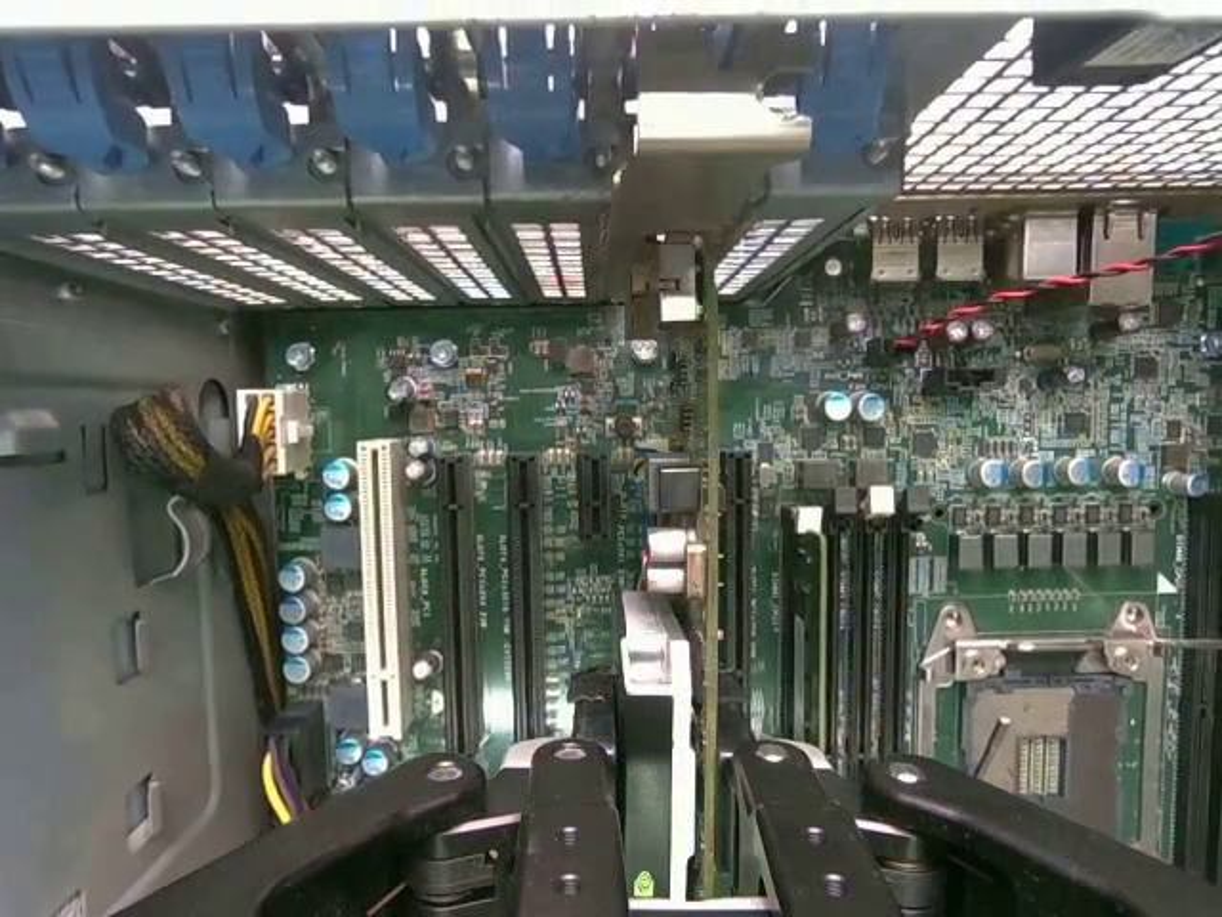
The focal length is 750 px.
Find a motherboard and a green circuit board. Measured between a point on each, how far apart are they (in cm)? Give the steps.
Motherboard: at (951, 533), depth ≈ 22.6 cm
Green circuit board: at (545, 383), depth ≈ 22.1 cm
Offset across the image ≈ 13.0 cm
Depth offset = 22.6 − 22.1 = 0.5 cm
Straight-line distance = √(offset across the image² + depth offset²) = √(13.0² + 0.5²) = 13.0 cm
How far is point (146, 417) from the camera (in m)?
0.154
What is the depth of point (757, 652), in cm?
22.6
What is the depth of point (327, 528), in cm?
21.8
